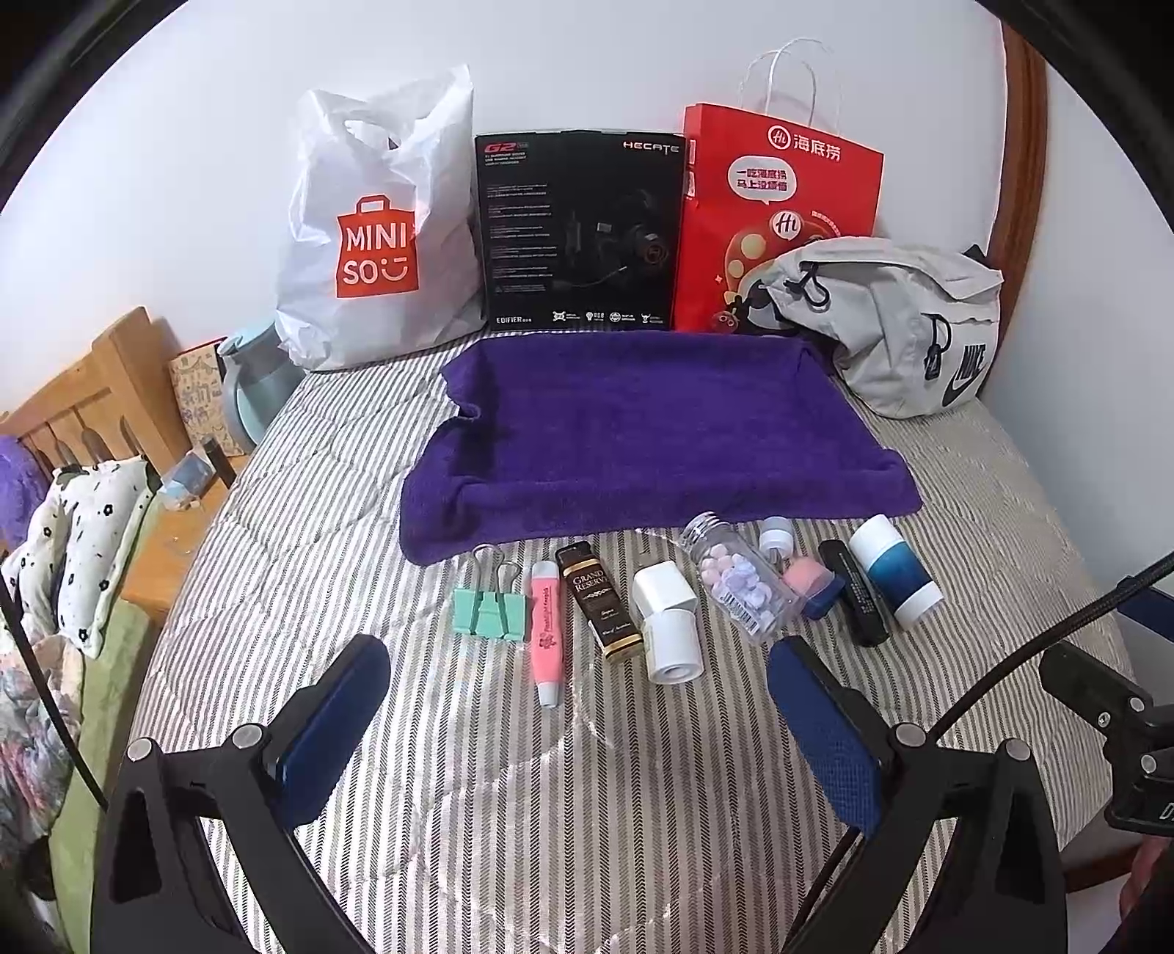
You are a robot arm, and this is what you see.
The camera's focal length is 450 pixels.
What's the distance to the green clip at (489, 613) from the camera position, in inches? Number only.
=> 9.8
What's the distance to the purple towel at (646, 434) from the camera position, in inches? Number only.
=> 13.9
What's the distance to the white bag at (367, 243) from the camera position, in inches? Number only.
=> 13.3
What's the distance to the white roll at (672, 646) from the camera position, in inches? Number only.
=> 8.3
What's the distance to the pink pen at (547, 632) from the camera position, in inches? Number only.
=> 9.2
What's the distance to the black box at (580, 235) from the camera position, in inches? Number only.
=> 16.0
